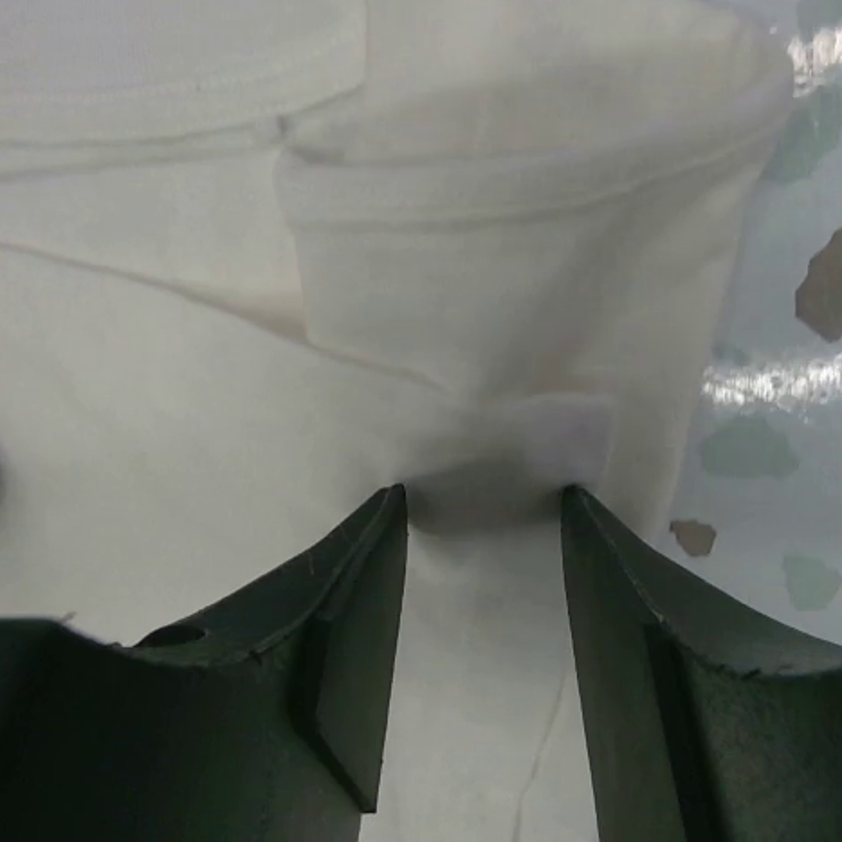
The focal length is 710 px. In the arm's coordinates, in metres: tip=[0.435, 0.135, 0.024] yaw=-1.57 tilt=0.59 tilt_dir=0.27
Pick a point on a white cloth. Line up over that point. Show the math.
White cloth: at (464, 309)
Spot straight below the gripper: (488, 492)
Offset right in the image ≈ -0.005 m
Offset up in the image ≈ 0.040 m
Image right, in the arm's axes = (cos(yaw), sin(yaw)) = (cos(-1.57), sin(-1.57)) = (0.001, -1.000)
Image up, in the arm's axes = (-sin(yaw), cos(yaw)) = (1.000, 0.001)
Move = offset right × image right + offset up × image up = -0.005 × (0.001, -1.000) + 0.040 × (1.000, 0.001) = (0.040, 0.005) m
Goal = tip + move = (0.435, 0.135) + (0.040, 0.005) = (0.475, 0.140) m
Distance to move = √(0.040² + 0.005²) = 0.040 m
Already lined up (within 0.02 m)? 0.040 ≥ 0.02, so no
